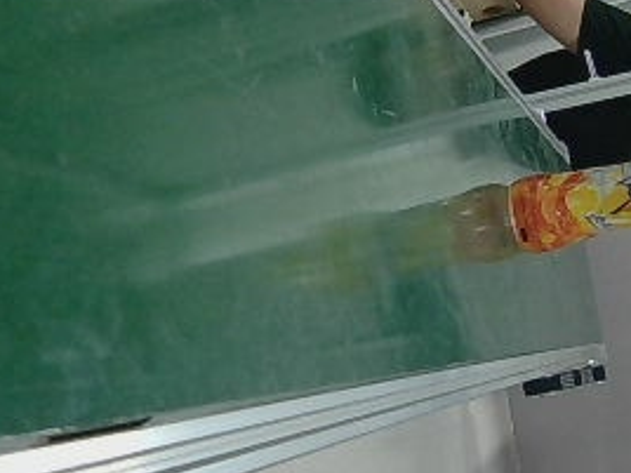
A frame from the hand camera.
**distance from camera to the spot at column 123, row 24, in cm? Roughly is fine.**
The spot at column 123, row 24 sits about 28 cm away.

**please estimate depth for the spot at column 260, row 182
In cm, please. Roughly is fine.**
The depth is 35 cm.

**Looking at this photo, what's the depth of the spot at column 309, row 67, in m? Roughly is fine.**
The camera is 0.43 m from the spot at column 309, row 67.

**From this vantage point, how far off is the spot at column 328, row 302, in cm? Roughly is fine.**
Close to 40 cm.

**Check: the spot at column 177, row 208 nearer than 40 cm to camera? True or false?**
true

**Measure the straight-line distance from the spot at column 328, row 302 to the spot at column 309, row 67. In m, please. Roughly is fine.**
My estimate is 0.10 m.

